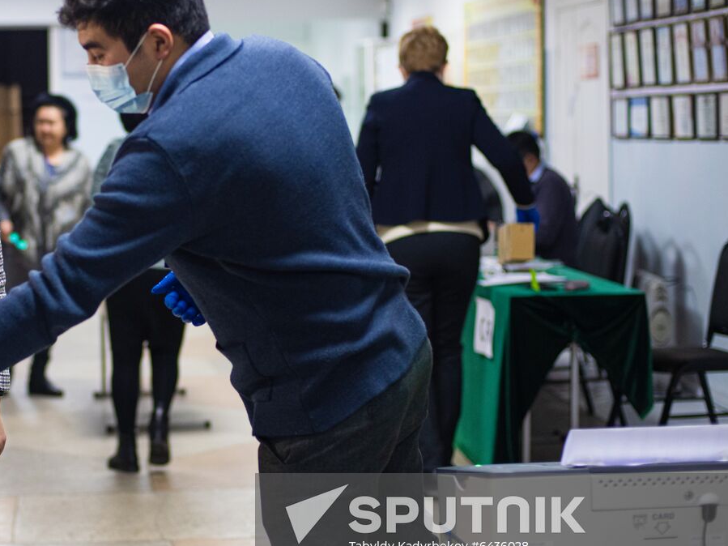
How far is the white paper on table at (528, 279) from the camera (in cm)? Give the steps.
Endpoints: (477, 281), (566, 278)
Real size ≈ 32.7 cm
Size in pixels = √((566 − 477)² + (281 − 278)²) = 89 px
Focal length ≈ 1180 px
Distance from the camera = focal length × real size ÷ size in pixels = 1180 × 32.7 ÷ 89 = 433.6 cm
